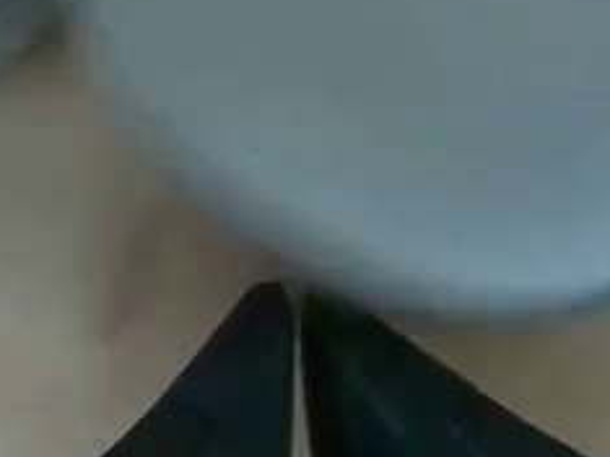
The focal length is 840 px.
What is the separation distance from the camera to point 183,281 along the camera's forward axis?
10.8 cm

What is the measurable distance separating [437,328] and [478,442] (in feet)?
0.102

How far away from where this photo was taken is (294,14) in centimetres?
8.9

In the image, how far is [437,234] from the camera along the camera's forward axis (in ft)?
0.297

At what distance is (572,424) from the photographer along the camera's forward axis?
0.103 metres

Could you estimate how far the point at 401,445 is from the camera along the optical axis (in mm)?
71

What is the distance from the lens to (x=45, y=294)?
0.370 feet

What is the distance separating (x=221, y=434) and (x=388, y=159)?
0.120 ft

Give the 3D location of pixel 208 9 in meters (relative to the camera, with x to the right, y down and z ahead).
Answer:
(-0.010, -0.023, 0.088)

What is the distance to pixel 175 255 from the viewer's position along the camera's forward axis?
107 mm

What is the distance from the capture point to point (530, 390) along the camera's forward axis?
0.336 feet

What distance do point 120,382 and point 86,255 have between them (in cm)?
1.8

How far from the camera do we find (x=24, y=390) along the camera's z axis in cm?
11.9

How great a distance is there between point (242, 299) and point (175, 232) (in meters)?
0.015

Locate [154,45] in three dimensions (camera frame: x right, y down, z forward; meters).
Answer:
(-0.016, -0.020, 0.089)

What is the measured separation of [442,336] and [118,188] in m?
0.044

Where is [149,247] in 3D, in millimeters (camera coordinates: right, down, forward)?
(-20, 2, 108)
